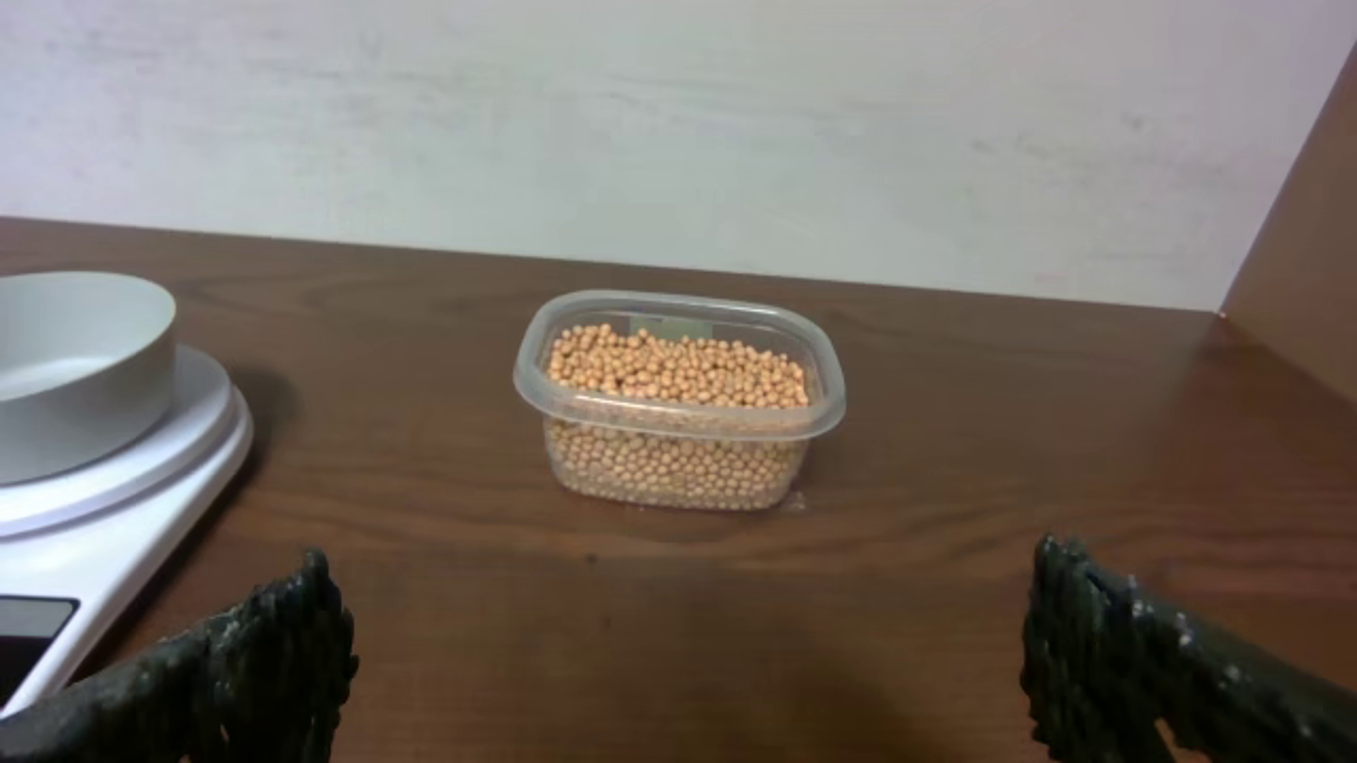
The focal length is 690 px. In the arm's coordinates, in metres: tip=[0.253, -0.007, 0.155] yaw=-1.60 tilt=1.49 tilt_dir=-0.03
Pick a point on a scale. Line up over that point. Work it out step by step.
Scale: at (96, 520)
Spot straight below the gripper: below the image
Gap right in the image ≈ -0.234 m
Gap up in the image ≈ 0.151 m
Image right, in the arm's axes = (cos(yaw), sin(yaw)) = (cos(-1.60), sin(-1.60)) = (-0.029, -1.000)
Image up, in the arm's axes = (-sin(yaw), cos(yaw)) = (1.000, -0.029)
Move = gap right × image right + gap up × image up = -0.234 × (-0.029, -1.000) + 0.151 × (1.000, -0.029) = (0.158, 0.230) m
New position = tip + move = (0.253, -0.007) + (0.158, 0.230) = (0.411, 0.223) m
Distance to move = √(0.158² + 0.230²) = 0.279 m
Lined up to begin with (within 0.02 m)? 0.279 ≥ 0.02, so no
